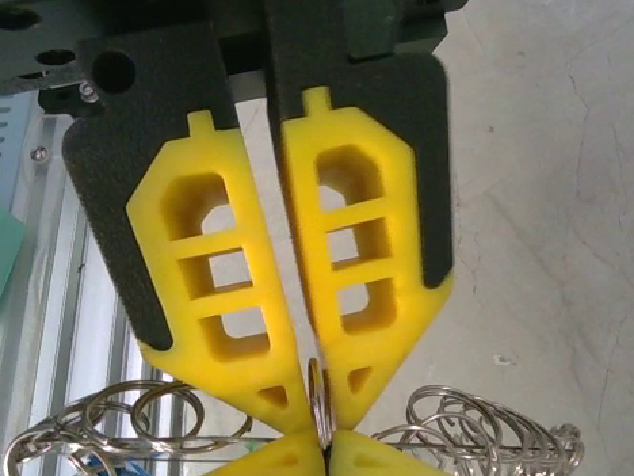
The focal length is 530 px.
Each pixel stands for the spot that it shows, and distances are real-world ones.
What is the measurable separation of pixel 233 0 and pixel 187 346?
0.182 feet

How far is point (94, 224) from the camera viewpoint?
0.081 m

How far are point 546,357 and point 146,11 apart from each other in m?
0.254

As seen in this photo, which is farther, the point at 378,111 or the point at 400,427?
the point at 400,427

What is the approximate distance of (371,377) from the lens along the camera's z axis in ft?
0.317

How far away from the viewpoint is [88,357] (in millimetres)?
279

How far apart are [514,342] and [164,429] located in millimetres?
184

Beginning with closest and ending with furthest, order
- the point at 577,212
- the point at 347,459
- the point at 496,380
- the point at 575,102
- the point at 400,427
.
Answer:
the point at 347,459, the point at 400,427, the point at 496,380, the point at 577,212, the point at 575,102

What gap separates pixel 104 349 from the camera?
0.281 m

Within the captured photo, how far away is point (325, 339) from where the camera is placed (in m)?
0.092

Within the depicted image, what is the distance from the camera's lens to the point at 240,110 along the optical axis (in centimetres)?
33.1

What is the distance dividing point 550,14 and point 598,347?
21.6 cm

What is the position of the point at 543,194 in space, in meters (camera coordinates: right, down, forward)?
(0.128, -0.024, 0.301)

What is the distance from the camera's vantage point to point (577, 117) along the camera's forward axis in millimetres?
319

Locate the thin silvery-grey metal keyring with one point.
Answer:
(501, 437)

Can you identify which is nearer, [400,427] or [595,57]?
[400,427]

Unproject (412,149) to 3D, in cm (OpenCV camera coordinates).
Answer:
(1.5, -1.4, 8.6)

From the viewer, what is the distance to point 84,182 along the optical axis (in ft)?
0.261
